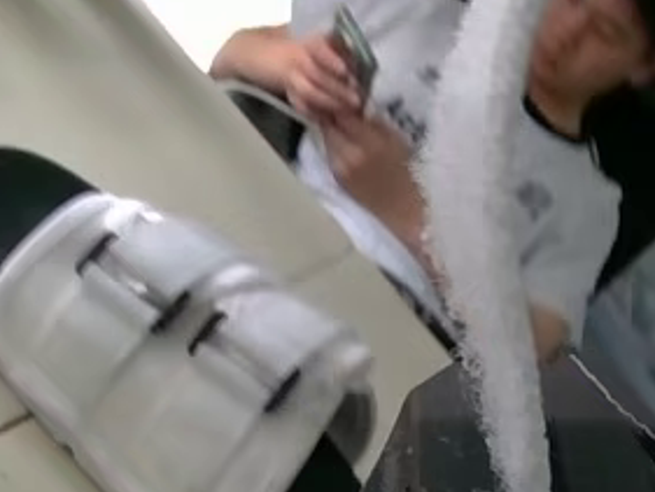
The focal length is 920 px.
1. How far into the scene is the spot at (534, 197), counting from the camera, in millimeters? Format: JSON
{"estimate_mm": 1141}
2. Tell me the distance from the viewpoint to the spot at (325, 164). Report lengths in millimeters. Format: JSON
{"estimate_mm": 1034}
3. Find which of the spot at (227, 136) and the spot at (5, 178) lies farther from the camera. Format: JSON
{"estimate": "spot at (227, 136)"}
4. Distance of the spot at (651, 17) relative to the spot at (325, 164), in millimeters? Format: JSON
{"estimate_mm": 424}
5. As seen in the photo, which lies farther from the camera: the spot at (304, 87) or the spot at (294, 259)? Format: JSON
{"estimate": "spot at (304, 87)"}
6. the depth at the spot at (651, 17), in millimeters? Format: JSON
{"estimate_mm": 1075}
